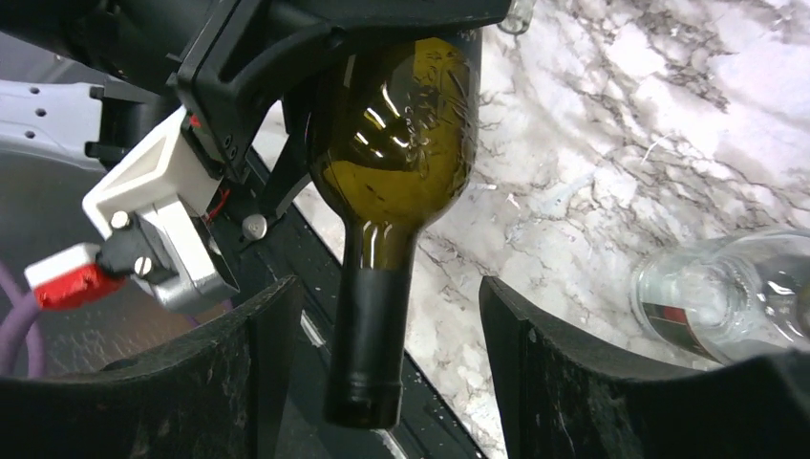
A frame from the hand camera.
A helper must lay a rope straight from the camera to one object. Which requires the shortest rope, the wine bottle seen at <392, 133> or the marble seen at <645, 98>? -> The wine bottle
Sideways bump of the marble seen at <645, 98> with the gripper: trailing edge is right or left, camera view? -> Left
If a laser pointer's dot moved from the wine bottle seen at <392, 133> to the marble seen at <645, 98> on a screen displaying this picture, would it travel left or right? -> Right
